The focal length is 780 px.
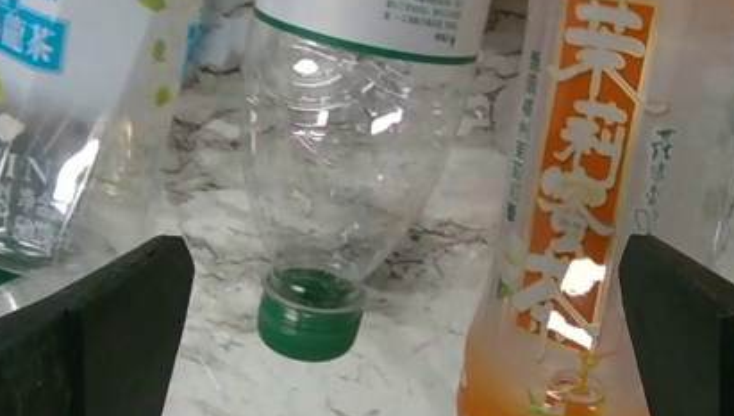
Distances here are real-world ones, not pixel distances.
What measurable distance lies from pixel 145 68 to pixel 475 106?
102 millimetres

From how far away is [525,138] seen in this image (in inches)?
7.21

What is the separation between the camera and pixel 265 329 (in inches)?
9.51

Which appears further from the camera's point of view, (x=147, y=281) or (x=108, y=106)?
(x=108, y=106)

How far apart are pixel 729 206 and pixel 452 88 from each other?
76 mm

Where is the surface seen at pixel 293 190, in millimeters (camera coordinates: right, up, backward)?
(-19, 5, -212)

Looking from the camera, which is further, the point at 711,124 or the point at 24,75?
the point at 24,75

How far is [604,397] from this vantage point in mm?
184

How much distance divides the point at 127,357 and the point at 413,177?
4.20 inches

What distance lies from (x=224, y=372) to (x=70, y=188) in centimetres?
10.4

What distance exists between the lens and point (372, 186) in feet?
0.69

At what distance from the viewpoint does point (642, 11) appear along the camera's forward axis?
0.16 metres

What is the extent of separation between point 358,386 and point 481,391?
9.3 centimetres

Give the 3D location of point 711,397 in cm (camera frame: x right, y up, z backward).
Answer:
(4.5, -2.5, -10.0)

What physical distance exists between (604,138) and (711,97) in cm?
2.5

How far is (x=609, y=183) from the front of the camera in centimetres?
17.1

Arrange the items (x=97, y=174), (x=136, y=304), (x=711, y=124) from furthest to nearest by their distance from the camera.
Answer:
1. (x=97, y=174)
2. (x=711, y=124)
3. (x=136, y=304)

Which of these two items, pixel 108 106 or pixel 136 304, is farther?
pixel 108 106

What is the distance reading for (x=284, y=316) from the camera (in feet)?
0.77

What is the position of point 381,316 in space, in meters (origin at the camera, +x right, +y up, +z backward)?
(0.006, -0.038, -0.278)

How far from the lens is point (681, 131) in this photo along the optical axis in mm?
165

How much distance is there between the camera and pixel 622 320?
179 millimetres

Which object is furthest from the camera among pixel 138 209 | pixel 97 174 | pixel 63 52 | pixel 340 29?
pixel 138 209
